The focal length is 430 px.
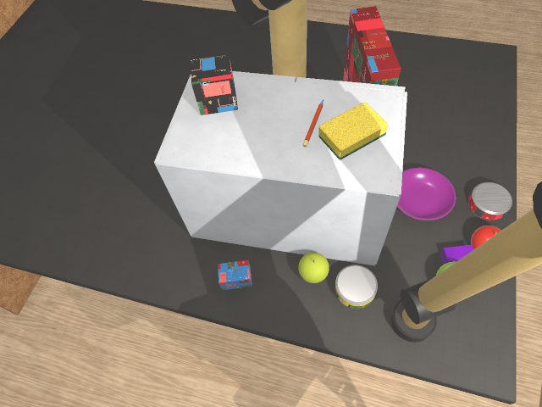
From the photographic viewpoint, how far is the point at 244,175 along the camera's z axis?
73.6 centimetres

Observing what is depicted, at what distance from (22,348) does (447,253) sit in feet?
5.344

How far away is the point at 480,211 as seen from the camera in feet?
3.148

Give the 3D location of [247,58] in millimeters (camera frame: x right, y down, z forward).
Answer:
(-70, -433, 1302)

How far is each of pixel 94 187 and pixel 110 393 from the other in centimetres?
90.3

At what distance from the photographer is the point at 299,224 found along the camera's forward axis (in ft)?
2.767

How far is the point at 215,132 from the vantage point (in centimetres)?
79.0

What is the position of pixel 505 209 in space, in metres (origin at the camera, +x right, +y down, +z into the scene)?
(0.510, 0.014, 0.946)

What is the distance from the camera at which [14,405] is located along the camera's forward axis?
1.595 metres

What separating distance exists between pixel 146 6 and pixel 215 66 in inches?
34.81

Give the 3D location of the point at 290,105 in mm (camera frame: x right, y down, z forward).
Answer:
(36, -183, 811)

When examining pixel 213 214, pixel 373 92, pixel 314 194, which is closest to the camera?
pixel 314 194

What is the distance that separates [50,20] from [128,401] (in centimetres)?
135.8

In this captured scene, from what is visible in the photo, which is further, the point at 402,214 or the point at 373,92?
the point at 402,214

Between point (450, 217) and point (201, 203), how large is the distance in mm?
560

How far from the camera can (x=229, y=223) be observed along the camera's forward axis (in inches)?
35.51

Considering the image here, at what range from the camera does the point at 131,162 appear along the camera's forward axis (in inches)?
44.42

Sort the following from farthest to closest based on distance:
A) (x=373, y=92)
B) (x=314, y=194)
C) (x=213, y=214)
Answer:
(x=213, y=214), (x=373, y=92), (x=314, y=194)

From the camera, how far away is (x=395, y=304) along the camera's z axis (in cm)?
85.8

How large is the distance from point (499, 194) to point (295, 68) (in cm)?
53.3

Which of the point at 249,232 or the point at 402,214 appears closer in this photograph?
the point at 249,232

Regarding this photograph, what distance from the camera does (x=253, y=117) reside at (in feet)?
2.633

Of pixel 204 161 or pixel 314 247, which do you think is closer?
pixel 204 161
